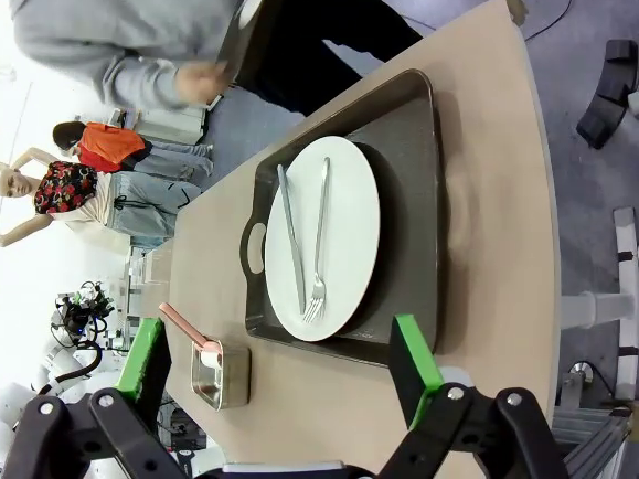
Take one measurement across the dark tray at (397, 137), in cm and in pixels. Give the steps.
True size ≈ 29.7 cm
Edges: (339, 355), (347, 106)
Size in the image = √((347 − 339)² + (355 − 106)²) = 249 px
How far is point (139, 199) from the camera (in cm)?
185.3
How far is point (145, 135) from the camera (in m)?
4.085
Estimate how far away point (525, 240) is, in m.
0.276
